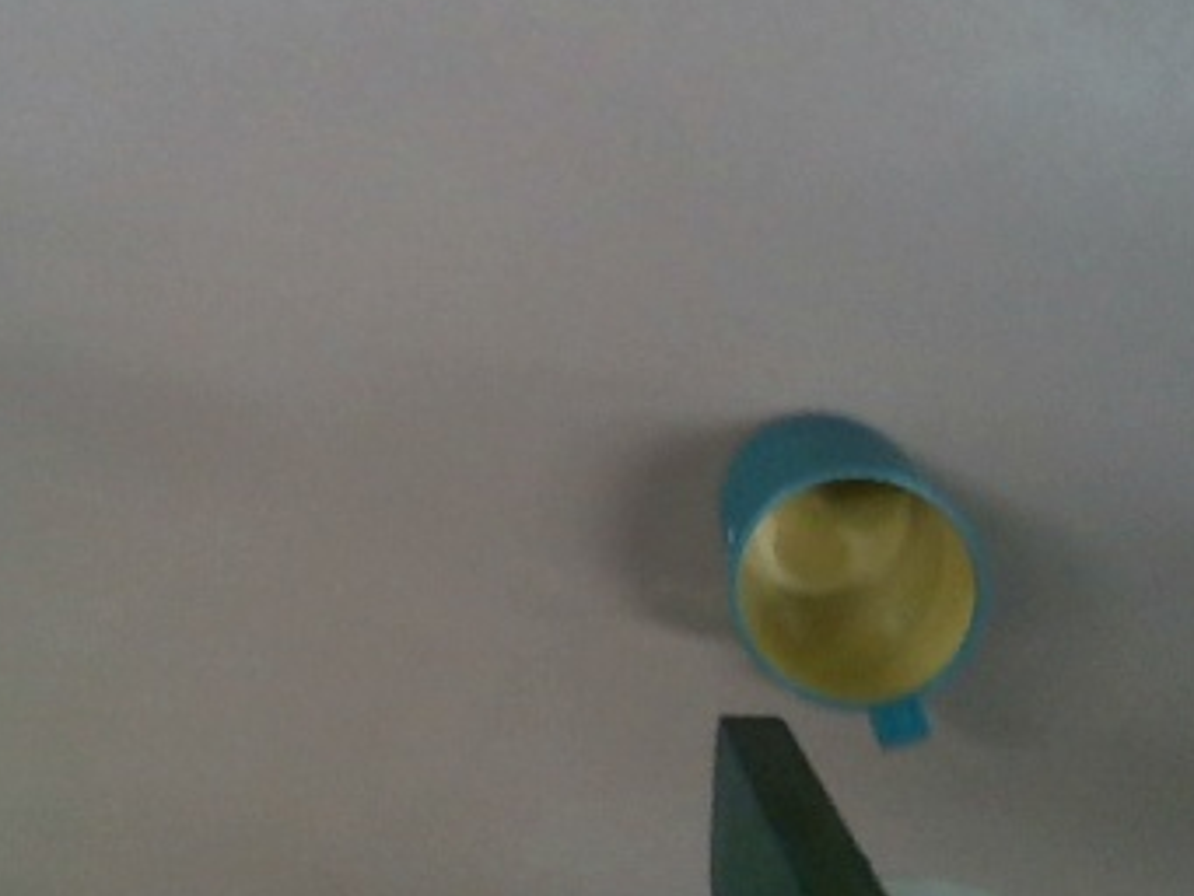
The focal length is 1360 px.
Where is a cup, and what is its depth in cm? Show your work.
Location: (856, 565)
Opposite edges: (722, 491), (970, 643)
Size in the image = √((970 − 722)² + (643 − 491)²) = 291 px
Actual size ≈ 10.2 cm
Depth = focal length × actual size / size in the image = 1360 × 10.2 / 291 = 47.7 cm
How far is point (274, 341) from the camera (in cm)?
56.6
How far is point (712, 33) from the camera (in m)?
0.52
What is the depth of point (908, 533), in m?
0.51
